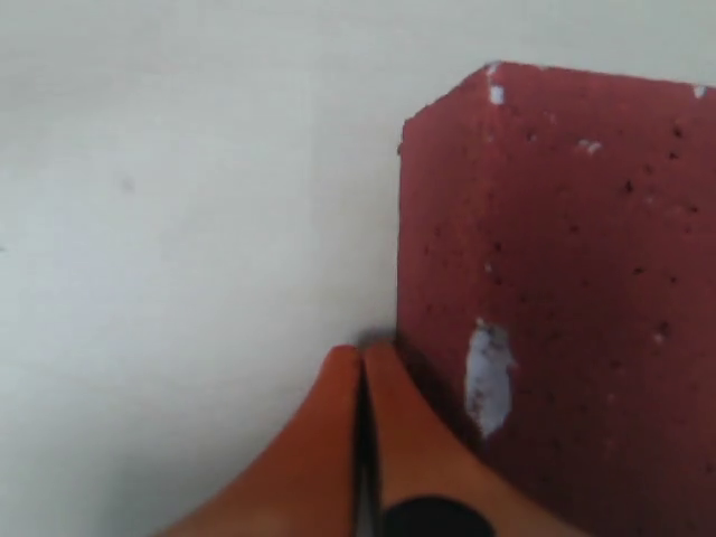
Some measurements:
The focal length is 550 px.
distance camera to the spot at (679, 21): 16.4 cm
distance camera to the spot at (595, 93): 9.5 cm
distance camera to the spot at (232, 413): 12.7 cm
